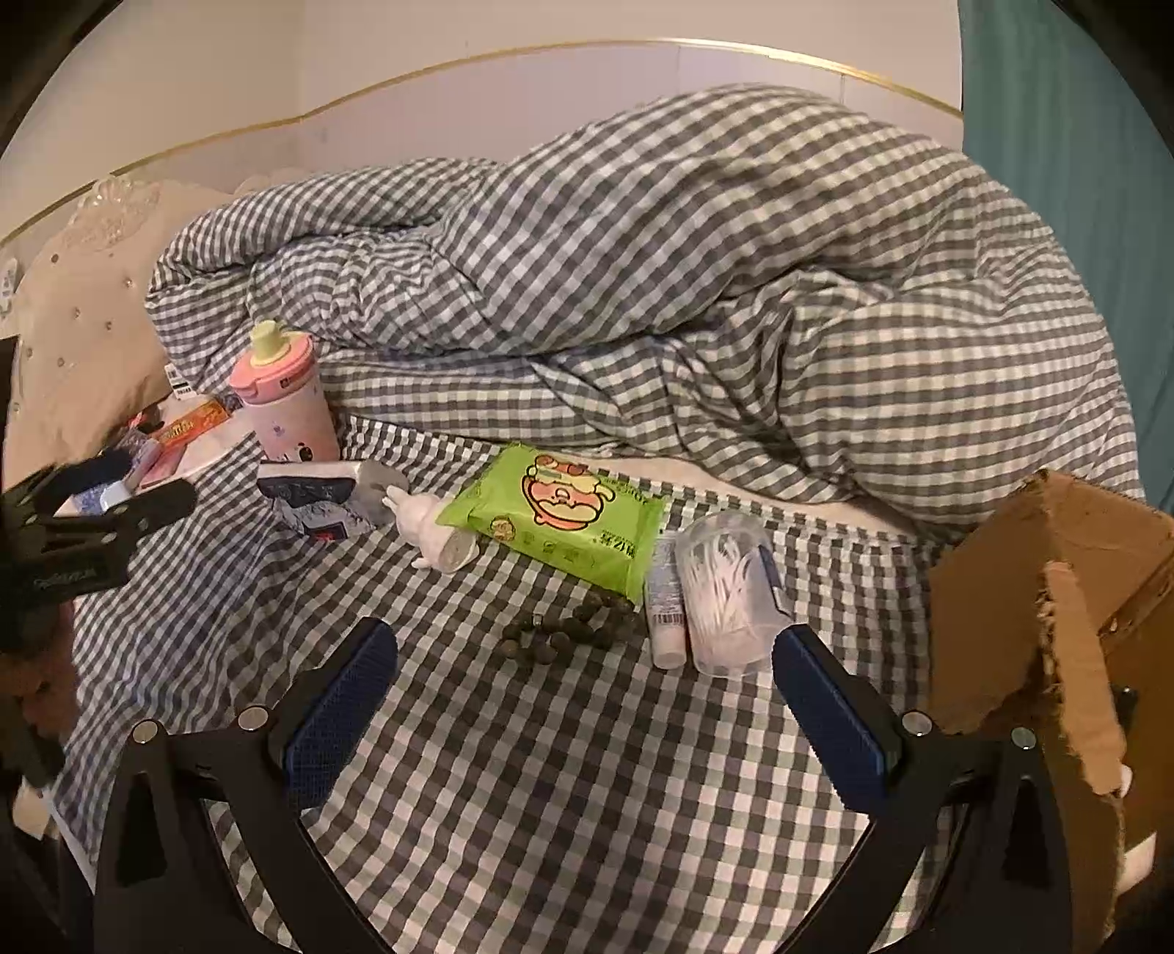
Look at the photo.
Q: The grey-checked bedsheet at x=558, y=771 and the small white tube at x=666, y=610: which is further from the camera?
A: The small white tube lies farther out.
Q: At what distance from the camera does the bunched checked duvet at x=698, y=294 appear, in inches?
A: The depth is 11.8 inches.
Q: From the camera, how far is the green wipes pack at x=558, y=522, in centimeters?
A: The green wipes pack at x=558, y=522 sits about 28.6 centimeters away.
